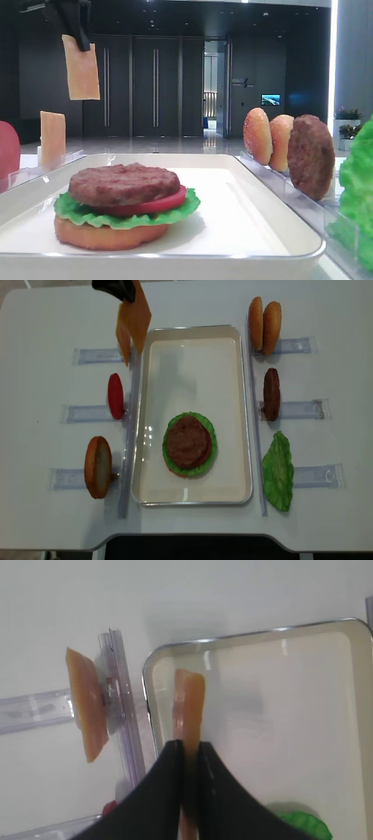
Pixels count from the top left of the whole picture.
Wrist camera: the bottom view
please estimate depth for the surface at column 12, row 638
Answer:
Seen from the camera, the surface at column 12, row 638 lies at a depth of 11.0 inches.
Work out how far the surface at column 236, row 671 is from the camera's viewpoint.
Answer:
The depth of the surface at column 236, row 671 is 12.5 inches.
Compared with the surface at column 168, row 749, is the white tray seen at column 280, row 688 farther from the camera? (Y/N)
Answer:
Y
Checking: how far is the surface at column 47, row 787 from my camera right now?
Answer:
The image puts the surface at column 47, row 787 at a depth of 11.5 inches.
